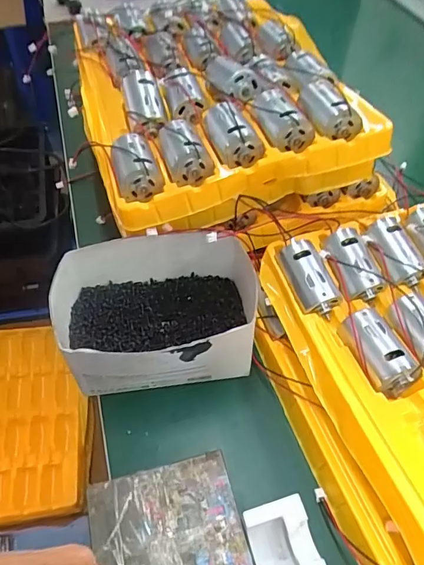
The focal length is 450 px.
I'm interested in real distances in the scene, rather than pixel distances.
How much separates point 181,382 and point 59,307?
0.112 meters

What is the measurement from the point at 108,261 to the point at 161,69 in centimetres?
20.4

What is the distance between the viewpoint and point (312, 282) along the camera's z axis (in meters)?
0.353

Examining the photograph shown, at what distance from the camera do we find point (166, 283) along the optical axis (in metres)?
0.410

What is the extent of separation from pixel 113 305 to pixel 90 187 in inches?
8.56

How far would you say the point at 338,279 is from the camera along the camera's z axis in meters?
0.367

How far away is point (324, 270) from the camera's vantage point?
0.379 metres

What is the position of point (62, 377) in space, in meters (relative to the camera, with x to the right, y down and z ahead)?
(-0.297, 0.189, 0.892)

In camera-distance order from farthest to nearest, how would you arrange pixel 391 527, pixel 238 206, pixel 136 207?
1. pixel 238 206
2. pixel 136 207
3. pixel 391 527

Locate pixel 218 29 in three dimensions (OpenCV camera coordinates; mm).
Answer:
(8, -290, 516)

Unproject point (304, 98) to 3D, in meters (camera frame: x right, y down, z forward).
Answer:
(0.082, -0.164, 0.400)

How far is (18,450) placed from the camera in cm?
80.1

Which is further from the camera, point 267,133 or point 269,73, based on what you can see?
point 269,73

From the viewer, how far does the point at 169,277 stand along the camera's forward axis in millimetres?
410

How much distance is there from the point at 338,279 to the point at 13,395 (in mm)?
712

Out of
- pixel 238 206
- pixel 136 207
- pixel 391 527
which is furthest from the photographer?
pixel 238 206

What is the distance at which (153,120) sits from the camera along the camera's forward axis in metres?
0.396

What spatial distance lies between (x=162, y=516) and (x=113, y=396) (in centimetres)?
10.4

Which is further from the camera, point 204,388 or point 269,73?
point 269,73

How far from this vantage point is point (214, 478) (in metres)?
0.319

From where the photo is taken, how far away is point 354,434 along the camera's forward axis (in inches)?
11.97

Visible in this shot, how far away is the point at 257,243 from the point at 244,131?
0.341 feet

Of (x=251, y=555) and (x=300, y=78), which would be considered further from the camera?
(x=300, y=78)
